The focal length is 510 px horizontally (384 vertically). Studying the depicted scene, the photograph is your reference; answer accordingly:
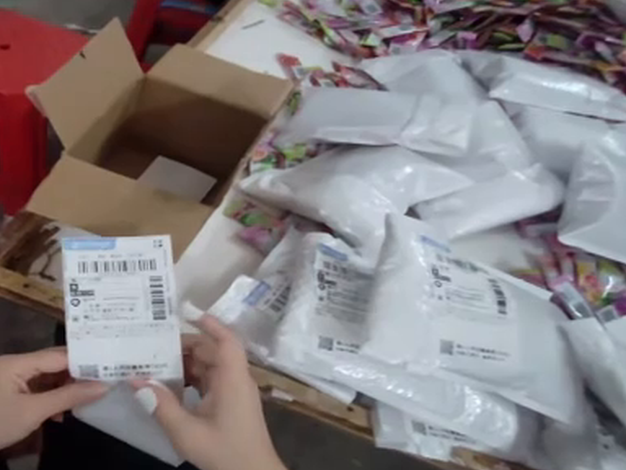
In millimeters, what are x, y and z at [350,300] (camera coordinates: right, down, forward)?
(27, 72, 465)

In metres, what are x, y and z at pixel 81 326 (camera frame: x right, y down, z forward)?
(-0.147, 0.079, 0.310)

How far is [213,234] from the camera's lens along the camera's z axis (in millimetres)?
557

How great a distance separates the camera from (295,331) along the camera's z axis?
1.380 feet

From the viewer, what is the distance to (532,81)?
0.81m

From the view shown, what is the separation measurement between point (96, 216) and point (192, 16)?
3.650ft

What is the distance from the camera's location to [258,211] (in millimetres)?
595

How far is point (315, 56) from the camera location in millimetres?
867

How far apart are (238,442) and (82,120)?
33.5cm

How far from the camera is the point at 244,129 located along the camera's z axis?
520 mm

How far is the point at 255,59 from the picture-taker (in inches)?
32.56

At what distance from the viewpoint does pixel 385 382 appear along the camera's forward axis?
1.493 feet

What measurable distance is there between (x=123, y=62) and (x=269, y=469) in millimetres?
433

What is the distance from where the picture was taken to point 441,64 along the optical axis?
2.680ft

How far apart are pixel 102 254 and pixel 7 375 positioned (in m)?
0.12

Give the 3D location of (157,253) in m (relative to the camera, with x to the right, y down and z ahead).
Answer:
(-0.103, 0.016, 0.345)
